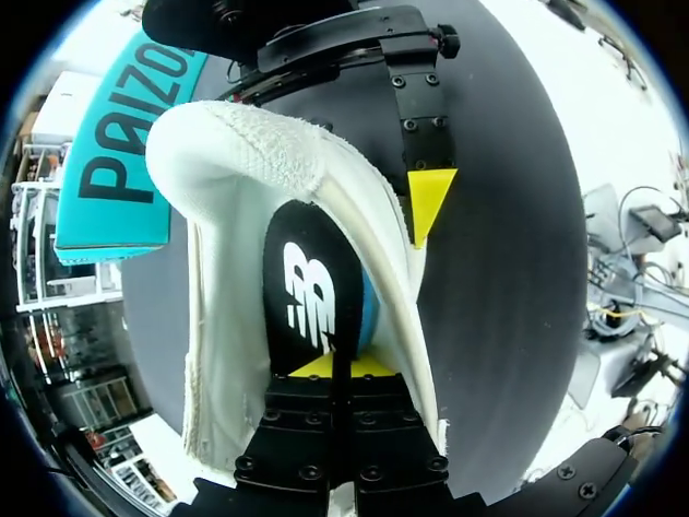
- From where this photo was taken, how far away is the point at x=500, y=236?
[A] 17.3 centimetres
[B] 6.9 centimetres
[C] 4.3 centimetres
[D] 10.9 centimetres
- D
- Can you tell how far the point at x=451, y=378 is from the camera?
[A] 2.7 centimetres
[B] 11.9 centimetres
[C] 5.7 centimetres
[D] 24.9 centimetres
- B
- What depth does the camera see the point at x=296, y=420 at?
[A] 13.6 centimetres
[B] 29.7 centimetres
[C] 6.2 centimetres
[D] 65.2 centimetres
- C
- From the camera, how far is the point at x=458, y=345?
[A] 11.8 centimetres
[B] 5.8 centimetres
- A
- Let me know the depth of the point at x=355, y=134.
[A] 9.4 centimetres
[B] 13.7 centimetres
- B
